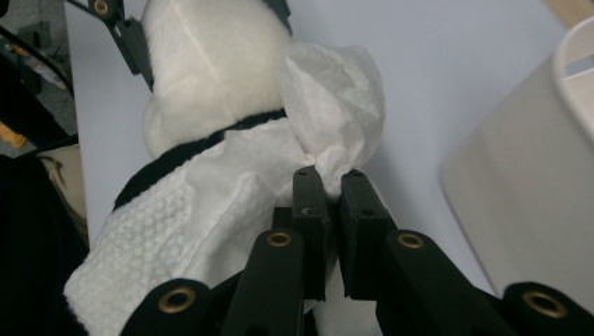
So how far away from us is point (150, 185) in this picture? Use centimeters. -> It's about 11.7 cm away.
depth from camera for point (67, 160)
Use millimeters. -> Depth: 382 mm.
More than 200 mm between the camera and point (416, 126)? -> yes
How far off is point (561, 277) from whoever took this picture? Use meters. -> Roughly 0.160 m from the viewpoint.
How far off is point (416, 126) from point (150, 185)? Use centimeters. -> It comes to 24.0 cm.
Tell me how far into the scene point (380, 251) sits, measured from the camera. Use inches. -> About 2.9 in from the camera.
